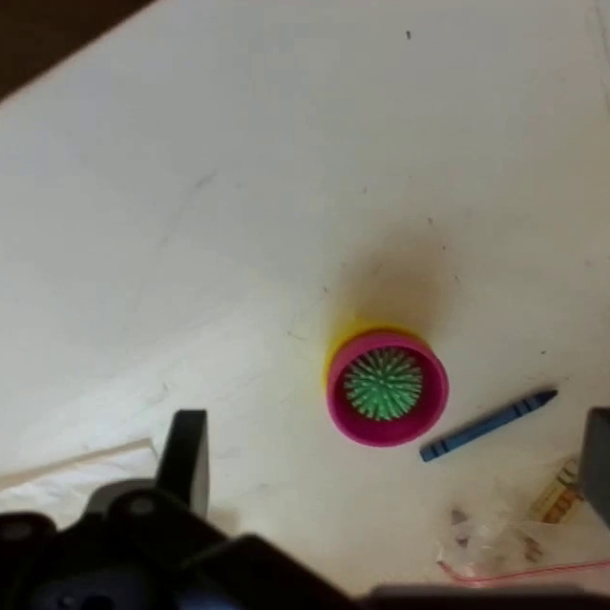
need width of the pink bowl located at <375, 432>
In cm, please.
5.9

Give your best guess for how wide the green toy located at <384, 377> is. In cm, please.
3.8

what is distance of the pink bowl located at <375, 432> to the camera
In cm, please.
35.1

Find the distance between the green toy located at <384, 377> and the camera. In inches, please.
13.5

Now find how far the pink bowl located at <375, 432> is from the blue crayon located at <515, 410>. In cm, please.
10.3

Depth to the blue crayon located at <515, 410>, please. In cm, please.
40.4

